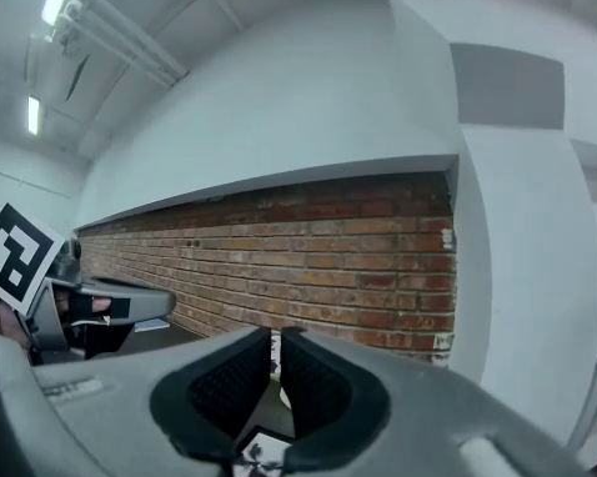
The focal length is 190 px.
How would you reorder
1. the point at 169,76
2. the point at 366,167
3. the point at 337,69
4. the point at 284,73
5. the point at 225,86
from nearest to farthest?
1. the point at 366,167
2. the point at 337,69
3. the point at 284,73
4. the point at 225,86
5. the point at 169,76

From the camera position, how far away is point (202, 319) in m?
0.783

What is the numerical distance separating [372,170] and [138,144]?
6.580 feet

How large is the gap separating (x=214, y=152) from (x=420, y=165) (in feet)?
2.716

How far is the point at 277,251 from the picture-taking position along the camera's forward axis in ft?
2.356

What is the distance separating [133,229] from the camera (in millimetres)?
1231

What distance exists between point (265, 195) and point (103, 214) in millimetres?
1958

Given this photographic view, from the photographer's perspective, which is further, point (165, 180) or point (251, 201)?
point (165, 180)

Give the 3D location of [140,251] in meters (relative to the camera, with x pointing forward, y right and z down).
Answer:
(1.113, -1.162, 0.108)

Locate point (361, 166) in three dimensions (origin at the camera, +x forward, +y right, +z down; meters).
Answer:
(0.555, 0.198, -0.220)

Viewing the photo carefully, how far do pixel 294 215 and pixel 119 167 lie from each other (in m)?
2.084

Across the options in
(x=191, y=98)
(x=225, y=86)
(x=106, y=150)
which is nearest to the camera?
(x=225, y=86)

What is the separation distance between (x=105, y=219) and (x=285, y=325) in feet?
6.919

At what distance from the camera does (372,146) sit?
1.703ft

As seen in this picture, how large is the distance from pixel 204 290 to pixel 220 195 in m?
0.462

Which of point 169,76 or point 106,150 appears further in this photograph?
point 106,150

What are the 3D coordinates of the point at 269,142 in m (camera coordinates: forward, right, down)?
(0.662, -0.106, -0.365)

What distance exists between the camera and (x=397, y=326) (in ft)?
1.719

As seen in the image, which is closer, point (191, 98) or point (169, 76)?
point (191, 98)

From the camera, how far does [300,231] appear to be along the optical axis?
702 mm

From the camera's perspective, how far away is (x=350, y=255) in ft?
2.038

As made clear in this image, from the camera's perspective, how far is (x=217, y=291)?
782mm

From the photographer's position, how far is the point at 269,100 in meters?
0.719
